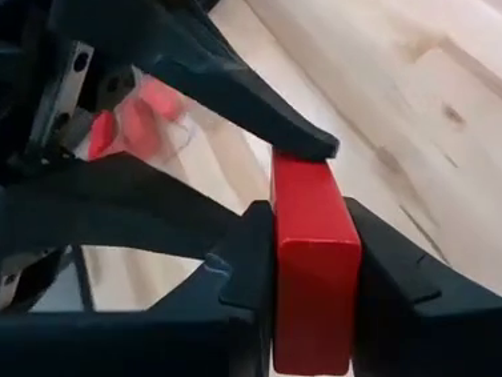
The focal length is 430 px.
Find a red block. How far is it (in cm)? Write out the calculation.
Position in the image: (314, 227)
Edge pixels: (278, 264), (359, 263)
Size in pixels = sqrt((359 - 278)**2 + (264 - 263)**2) = 81 px
Real size ~ 1.5 cm
Depth = focal length * real size / size in pixels = 430 * 1.5 / 81 = 8.0 cm
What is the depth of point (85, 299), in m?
0.53
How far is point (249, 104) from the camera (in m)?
0.11
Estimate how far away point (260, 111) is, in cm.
11.1
